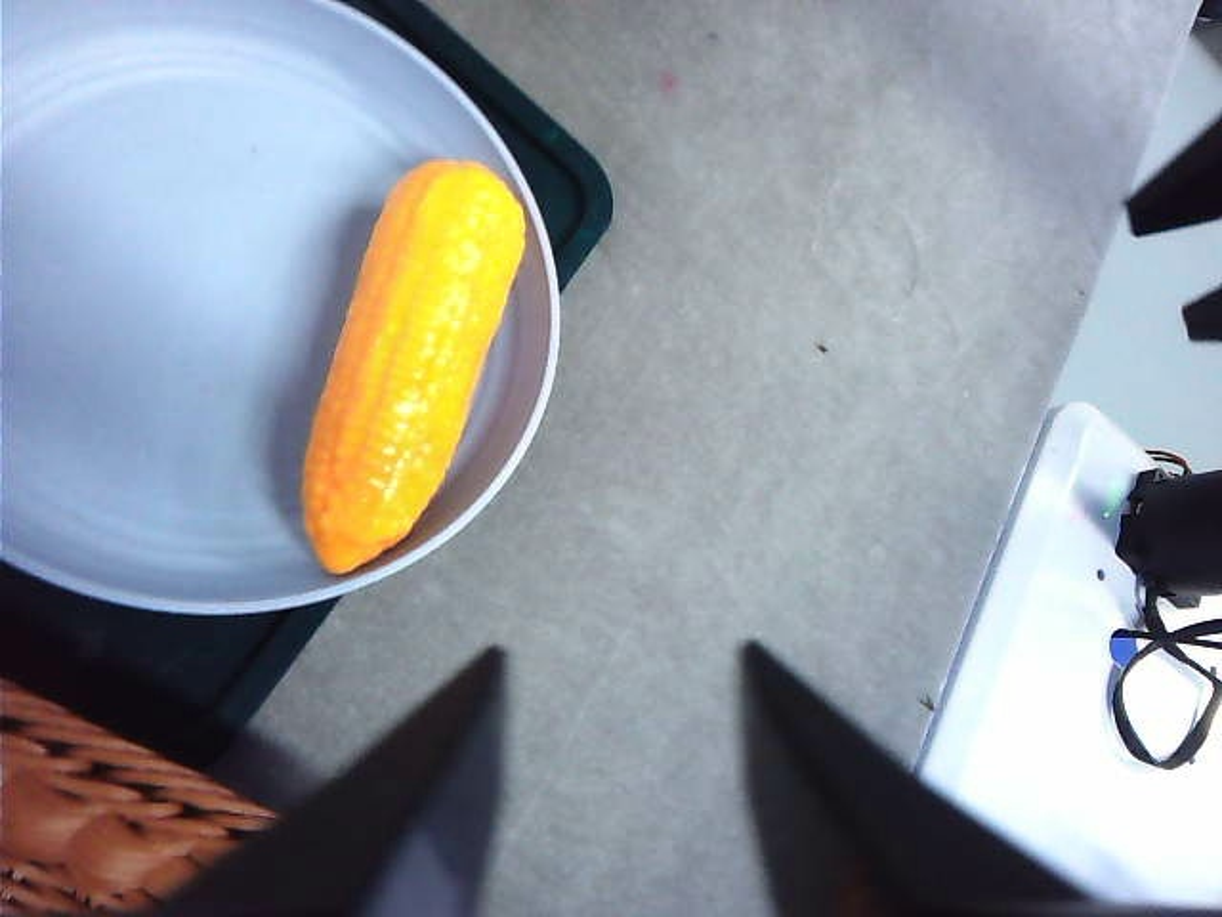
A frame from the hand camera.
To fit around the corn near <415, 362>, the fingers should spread 1.7 in.
